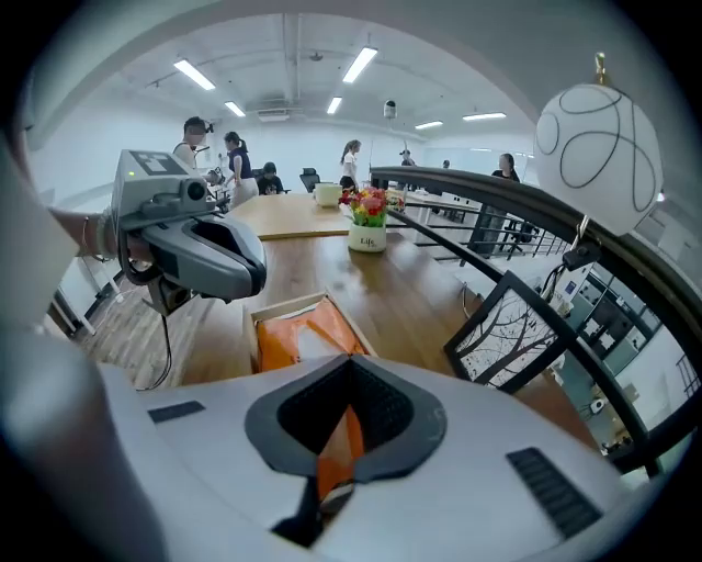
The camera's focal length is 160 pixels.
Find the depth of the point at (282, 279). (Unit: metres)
Depth: 0.373 m.
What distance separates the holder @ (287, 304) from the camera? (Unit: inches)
8.6 in from the camera.
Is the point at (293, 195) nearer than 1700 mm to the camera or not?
yes
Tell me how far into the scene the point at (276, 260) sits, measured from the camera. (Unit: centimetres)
It's 44.2 cm away.
